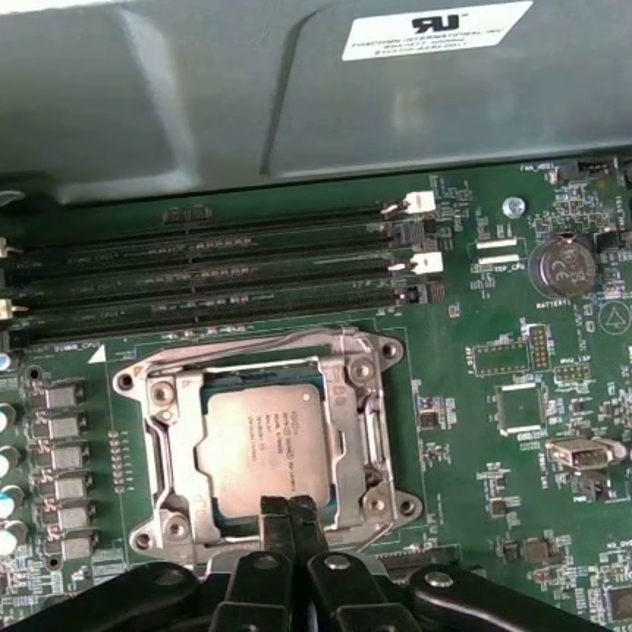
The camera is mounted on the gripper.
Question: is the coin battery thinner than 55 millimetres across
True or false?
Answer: True.

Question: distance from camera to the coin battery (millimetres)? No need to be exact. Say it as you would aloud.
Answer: Two hundred five millimetres.

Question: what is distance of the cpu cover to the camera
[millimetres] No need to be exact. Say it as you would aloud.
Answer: Two hundred one millimetres.

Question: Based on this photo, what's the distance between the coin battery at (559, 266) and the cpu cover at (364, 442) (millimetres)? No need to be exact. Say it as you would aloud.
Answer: Ninety-three millimetres.

